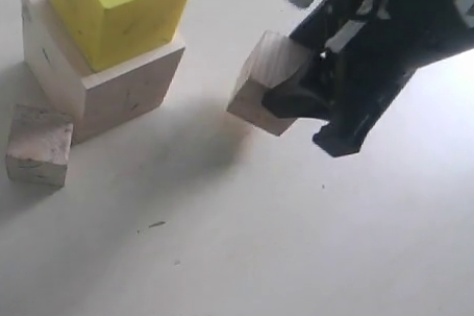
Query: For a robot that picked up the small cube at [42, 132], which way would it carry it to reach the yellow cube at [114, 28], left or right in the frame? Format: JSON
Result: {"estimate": "right"}
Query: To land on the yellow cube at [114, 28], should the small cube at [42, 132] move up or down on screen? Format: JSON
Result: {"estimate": "up"}
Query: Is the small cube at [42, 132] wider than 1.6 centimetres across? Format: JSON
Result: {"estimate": true}
